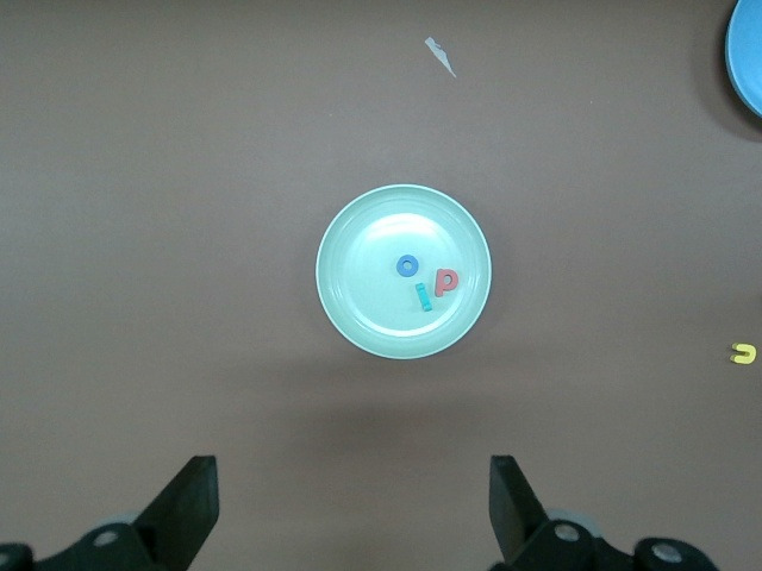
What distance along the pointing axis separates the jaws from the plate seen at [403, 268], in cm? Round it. 38 centimetres
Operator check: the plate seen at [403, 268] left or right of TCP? Right
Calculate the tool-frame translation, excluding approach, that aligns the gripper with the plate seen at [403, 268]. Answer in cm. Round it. Right: 3 centimetres, then up: 6 centimetres
